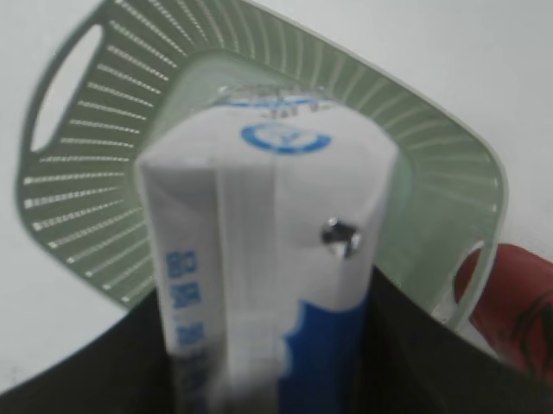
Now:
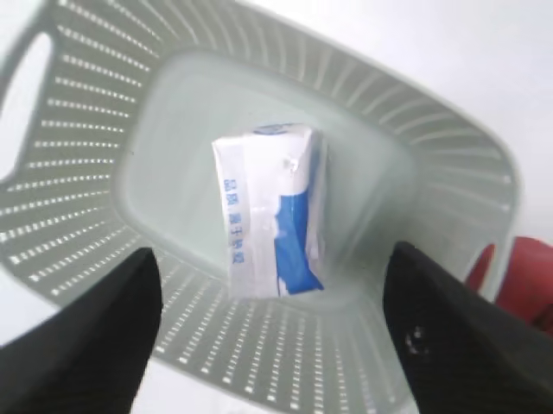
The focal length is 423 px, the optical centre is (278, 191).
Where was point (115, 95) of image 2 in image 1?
[142, 85]
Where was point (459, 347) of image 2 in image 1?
on the gripper
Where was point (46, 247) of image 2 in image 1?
[65, 218]
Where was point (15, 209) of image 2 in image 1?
[43, 179]
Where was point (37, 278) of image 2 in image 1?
[55, 245]
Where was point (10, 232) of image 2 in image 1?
[35, 200]
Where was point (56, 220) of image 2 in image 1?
[76, 194]
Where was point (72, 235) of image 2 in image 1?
[88, 210]
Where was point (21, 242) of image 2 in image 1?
[43, 211]
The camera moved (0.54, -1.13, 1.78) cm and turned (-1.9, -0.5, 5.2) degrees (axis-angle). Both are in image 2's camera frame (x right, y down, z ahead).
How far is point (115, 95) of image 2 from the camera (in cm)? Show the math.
Same point in image 1: (142, 85)
Lens distortion: small
With the camera's turn undone = (142, 85) rotated by (1.9, 0.5, -5.2) degrees = (135, 83)
Shift in x = 135 − 115 = 20 px
Pixels from centre = 135 − 278 = -143 px
Depth = (focal length × move right − pixels from centre × move ahead) ÷ shift = (423 × 0.54 − (-143) × 1.78) ÷ 20 = (228.42 − (-254.54)) ÷ 20 = 482.96 ÷ 20 = 24.1 cm
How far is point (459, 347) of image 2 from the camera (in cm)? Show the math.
Same point in image 1: it moves with the camera, so can't triangulate
Estimated depth ≈ 7.9 cm
